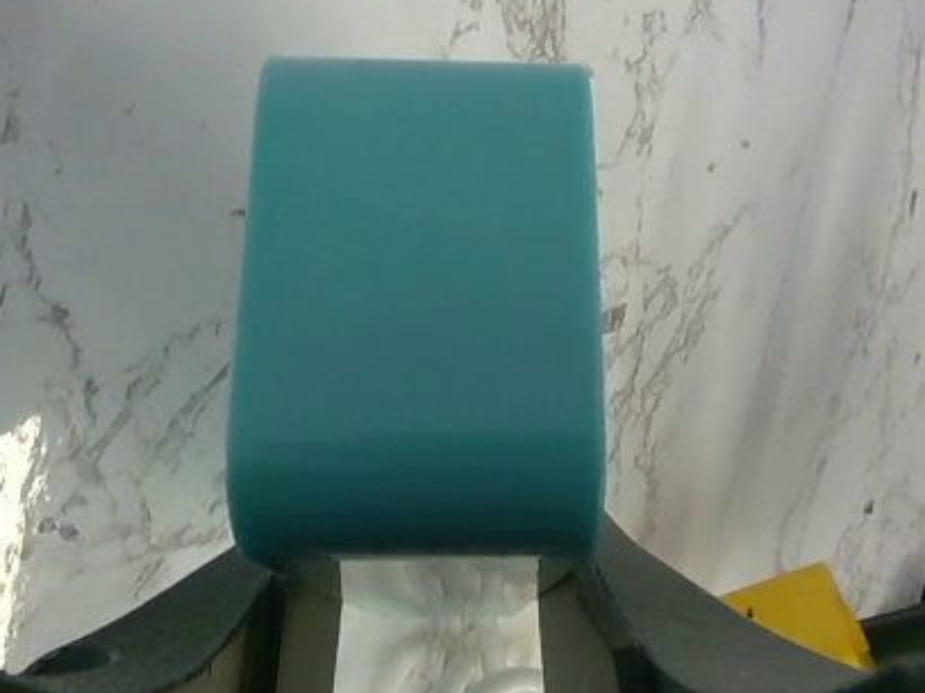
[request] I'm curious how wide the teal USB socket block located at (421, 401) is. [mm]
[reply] 36 mm
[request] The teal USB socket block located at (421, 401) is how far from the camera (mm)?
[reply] 86 mm
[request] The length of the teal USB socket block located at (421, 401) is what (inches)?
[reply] 2.1 in
